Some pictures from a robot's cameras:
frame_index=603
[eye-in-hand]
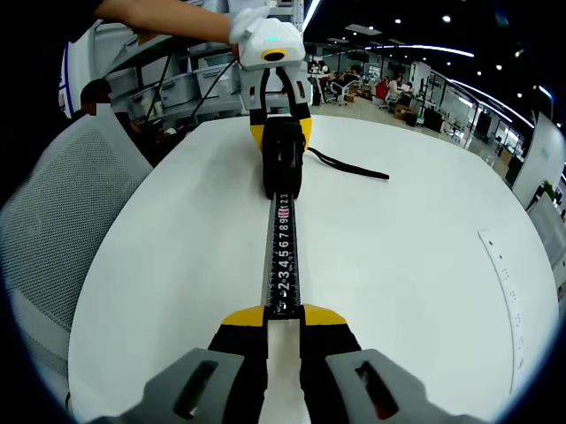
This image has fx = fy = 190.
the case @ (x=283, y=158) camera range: 0.20 m
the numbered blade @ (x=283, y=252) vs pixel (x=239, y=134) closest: the numbered blade @ (x=283, y=252)
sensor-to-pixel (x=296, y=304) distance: 0.12 m
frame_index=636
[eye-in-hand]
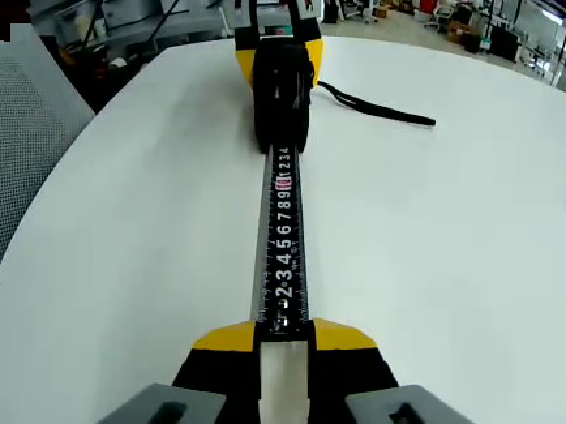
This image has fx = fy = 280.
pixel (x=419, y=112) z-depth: 0.28 m
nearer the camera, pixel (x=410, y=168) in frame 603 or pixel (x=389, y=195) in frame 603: pixel (x=389, y=195) in frame 603
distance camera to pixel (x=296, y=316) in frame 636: 0.13 m
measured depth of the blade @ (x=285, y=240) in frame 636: 0.16 m
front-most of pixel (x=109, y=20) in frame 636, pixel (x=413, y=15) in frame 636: pixel (x=109, y=20) in frame 636
